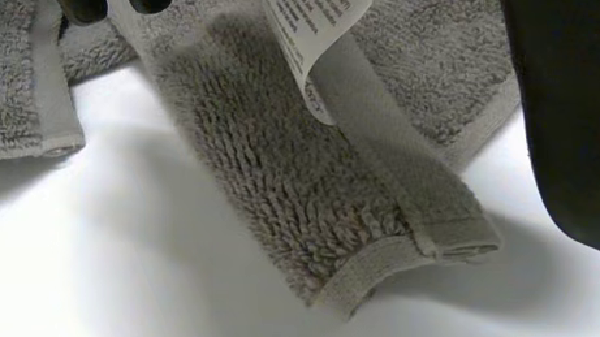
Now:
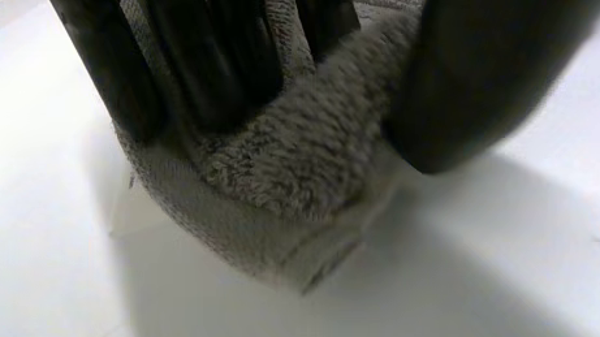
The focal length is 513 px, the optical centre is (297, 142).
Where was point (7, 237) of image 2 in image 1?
out of view
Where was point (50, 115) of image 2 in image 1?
out of view
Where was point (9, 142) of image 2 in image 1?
out of view
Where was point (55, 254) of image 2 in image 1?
out of view
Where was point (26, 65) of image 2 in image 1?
out of view
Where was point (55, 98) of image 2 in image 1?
out of view
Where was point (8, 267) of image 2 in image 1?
out of view
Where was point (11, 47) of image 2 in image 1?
out of view
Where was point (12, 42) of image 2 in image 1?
out of view
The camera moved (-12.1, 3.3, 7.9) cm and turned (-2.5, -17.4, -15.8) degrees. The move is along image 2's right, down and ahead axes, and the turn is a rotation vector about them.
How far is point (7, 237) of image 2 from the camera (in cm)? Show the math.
Same point in image 1: out of view, so can't triangulate
Depth ≈ 18.6 cm
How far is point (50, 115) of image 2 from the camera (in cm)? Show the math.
Same point in image 1: out of view, so can't triangulate
Depth ≈ 25.4 cm
